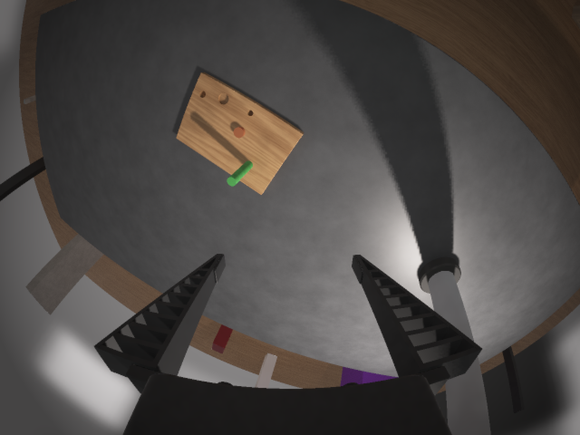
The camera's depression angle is 54°.
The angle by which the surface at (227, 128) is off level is 0°.
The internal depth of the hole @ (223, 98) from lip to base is 4 mm.
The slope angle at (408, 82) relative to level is 0°.
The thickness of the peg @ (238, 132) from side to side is 16 mm.
